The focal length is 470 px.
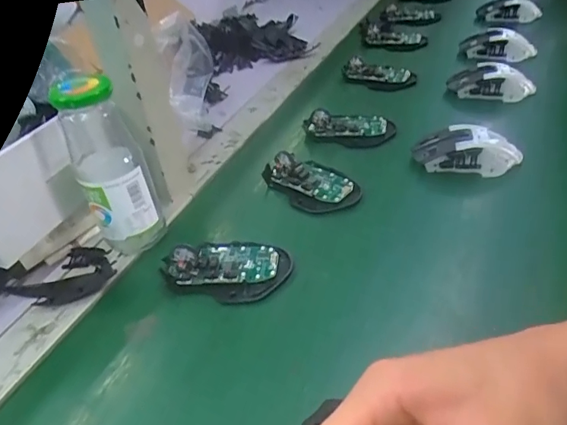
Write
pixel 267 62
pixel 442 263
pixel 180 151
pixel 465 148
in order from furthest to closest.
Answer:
pixel 267 62 > pixel 442 263 > pixel 180 151 > pixel 465 148

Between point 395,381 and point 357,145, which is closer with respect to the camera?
point 395,381

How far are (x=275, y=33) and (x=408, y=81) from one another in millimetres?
294

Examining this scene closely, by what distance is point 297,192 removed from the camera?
50.4 centimetres

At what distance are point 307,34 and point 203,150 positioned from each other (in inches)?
22.92

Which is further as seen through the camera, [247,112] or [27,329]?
[247,112]

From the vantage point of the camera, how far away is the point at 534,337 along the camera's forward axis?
22.1 centimetres

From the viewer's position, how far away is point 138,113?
1.448ft

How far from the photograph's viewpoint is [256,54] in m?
0.81

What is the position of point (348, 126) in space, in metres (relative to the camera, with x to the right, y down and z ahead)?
(0.082, -0.109, 0.589)

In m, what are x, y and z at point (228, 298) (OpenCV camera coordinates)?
(-0.048, 0.074, 0.407)

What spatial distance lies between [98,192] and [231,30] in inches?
22.07

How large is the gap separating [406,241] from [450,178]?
0.328 ft

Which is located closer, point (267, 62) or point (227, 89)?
point (227, 89)

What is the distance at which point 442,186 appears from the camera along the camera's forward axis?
51.9cm

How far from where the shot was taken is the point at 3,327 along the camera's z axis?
40.5 cm

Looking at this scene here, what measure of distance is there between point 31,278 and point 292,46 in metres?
0.56

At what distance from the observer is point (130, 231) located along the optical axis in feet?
1.43

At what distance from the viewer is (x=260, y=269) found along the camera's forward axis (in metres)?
0.42

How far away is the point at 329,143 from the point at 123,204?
267 mm

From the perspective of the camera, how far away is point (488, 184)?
0.51 meters

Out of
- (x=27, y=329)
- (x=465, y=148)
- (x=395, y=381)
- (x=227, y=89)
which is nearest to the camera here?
(x=395, y=381)

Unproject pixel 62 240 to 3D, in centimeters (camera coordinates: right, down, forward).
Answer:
(-21.7, 2.8, 46.7)
